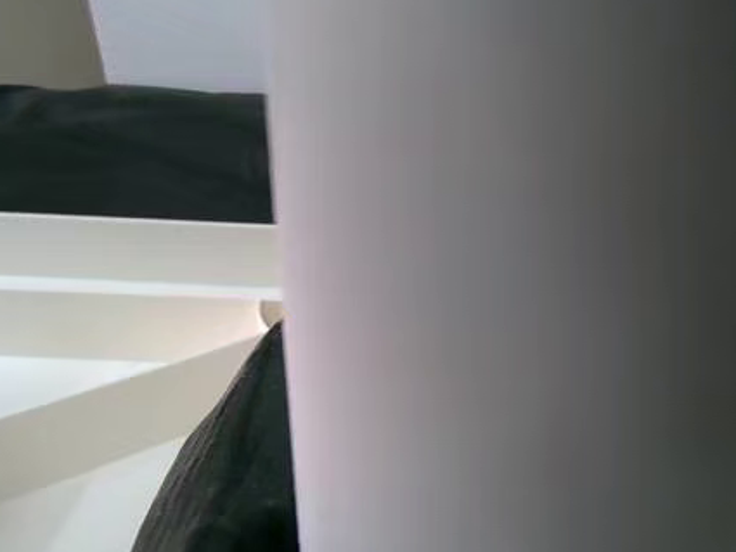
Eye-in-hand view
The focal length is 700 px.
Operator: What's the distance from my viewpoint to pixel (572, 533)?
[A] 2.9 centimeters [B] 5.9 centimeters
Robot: B
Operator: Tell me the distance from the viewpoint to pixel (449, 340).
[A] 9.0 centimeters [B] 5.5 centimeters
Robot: B
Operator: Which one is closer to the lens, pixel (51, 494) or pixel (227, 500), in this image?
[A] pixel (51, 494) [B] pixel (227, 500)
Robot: B
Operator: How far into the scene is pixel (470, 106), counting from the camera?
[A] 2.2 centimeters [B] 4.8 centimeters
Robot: B
